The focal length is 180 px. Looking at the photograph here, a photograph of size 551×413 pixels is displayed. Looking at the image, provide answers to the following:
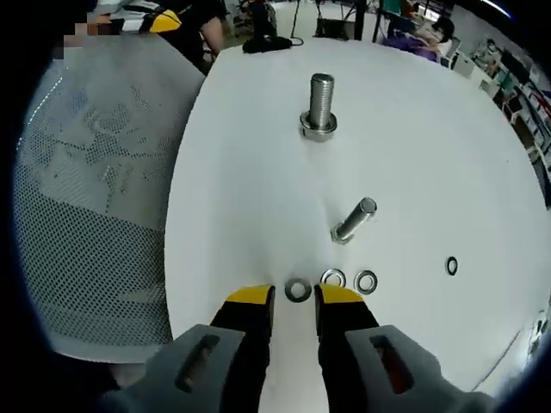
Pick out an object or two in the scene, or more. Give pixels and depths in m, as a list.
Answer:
- slim threaded stud [353,220]: 0.098 m
- washer [298,290]: 0.126 m
- worktop [250,172]: 0.165 m

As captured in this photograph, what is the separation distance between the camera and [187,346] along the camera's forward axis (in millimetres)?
41

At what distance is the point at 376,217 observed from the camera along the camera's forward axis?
143 millimetres

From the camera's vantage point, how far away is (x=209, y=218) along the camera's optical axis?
5.89 inches

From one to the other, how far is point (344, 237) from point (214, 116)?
0.210 metres

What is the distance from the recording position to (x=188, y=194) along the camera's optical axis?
16.0 centimetres

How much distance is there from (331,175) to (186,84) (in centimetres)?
29.8

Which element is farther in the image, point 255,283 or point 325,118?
point 325,118

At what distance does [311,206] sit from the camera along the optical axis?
0.150 meters

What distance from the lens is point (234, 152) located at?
0.176 m

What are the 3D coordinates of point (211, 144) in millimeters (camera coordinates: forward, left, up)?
(182, 85, 68)

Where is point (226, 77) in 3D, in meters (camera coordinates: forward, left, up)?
(0.250, 0.107, 0.229)

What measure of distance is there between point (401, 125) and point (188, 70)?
14.50 inches

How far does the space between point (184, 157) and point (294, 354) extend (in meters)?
0.223

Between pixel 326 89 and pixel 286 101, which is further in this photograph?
pixel 286 101

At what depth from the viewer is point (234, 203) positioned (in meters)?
0.154

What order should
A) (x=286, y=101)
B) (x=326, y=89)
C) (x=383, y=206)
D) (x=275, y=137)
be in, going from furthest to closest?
(x=286, y=101) > (x=275, y=137) > (x=383, y=206) > (x=326, y=89)

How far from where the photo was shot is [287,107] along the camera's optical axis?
0.655 feet
